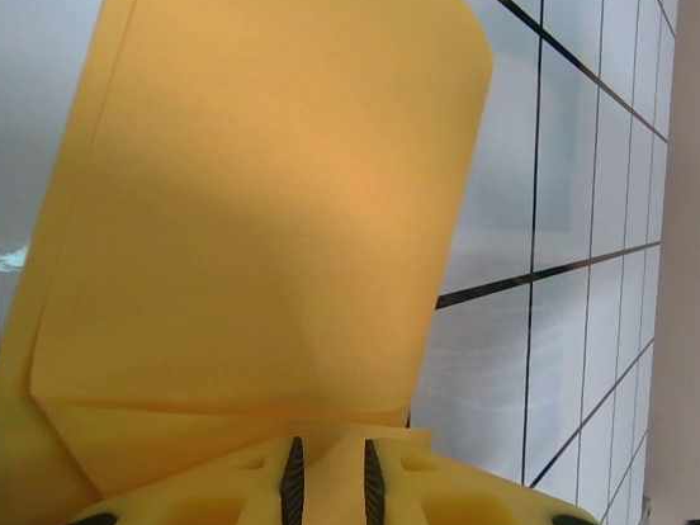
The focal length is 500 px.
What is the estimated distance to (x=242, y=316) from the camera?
0.298ft

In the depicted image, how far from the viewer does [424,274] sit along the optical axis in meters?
0.140

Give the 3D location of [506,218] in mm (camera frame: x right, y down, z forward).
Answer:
(58, -16, 191)

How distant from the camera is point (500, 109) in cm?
18.0

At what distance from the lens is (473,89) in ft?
0.521

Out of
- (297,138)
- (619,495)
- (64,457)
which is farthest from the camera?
(619,495)

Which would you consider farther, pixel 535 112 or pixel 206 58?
pixel 535 112

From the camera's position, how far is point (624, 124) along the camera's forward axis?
1.150 ft

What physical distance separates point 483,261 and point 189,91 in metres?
0.123

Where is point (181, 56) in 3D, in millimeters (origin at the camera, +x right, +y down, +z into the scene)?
(-27, -33, 79)

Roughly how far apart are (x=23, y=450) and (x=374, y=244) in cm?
8.1

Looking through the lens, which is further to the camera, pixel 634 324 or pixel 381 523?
pixel 634 324

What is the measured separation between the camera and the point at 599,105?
0.291m

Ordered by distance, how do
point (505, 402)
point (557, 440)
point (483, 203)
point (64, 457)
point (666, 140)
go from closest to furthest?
point (64, 457)
point (483, 203)
point (505, 402)
point (557, 440)
point (666, 140)

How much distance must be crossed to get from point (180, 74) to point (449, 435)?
0.440ft

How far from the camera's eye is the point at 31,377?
6.3cm

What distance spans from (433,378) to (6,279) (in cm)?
11.8

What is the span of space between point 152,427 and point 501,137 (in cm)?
15.3

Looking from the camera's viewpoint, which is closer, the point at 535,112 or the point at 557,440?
the point at 535,112

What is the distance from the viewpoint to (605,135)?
30.6cm

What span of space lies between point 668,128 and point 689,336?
22.5 centimetres

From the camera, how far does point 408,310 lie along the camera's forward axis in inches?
5.27

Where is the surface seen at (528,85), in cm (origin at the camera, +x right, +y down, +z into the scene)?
(6.9, -6.9, 20.1)
